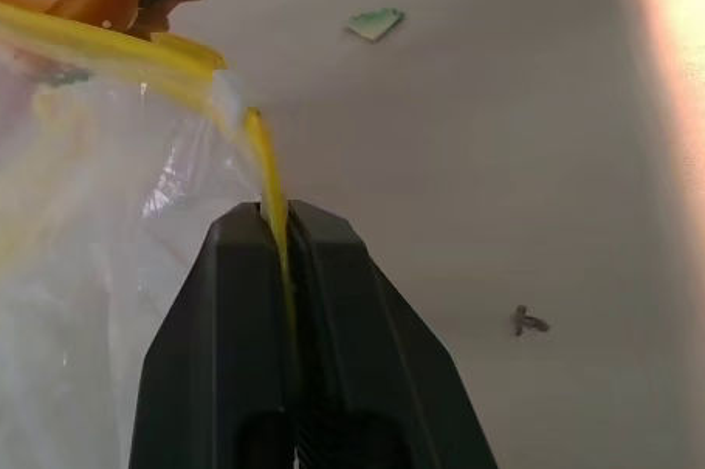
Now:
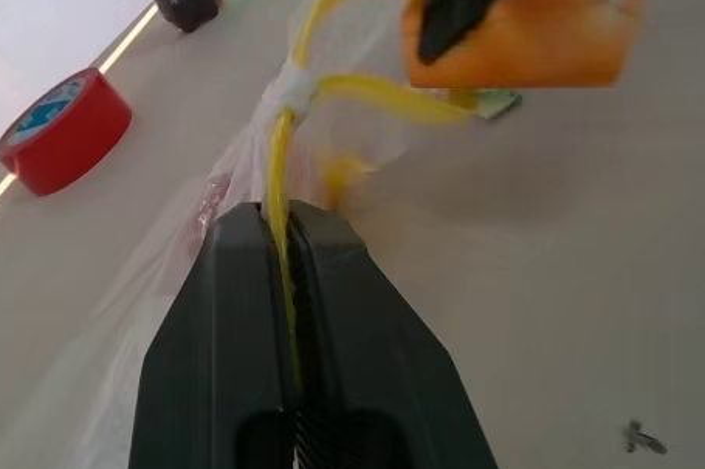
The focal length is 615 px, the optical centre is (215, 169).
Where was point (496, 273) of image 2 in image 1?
[390, 188]
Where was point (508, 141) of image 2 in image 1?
[394, 58]
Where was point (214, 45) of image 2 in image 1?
hidden
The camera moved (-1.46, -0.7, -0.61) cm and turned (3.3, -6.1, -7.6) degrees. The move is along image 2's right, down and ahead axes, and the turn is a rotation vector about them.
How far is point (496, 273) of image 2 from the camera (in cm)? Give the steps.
In image 1: (390, 188)
Lens distortion: small
Without the rotation = (390, 188) rotated by (-3.3, 6.1, 7.6) degrees = (457, 253)
Parallax in x = 457 - 496 = -39 px
Pixels from centre = 457 - 215 = 242 px
Depth = (focal length · move right - pixels from centre · move ahead) / parallax = (615 · (-1.46) - 242 · (-0.61)) / (-39) = (-897.9 - (-147.62)) / (-39) = -750.28 / (-39) = 19.2 cm
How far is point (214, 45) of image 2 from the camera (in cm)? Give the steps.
In image 1: hidden, so can't triangulate
Depth ≈ 53.9 cm
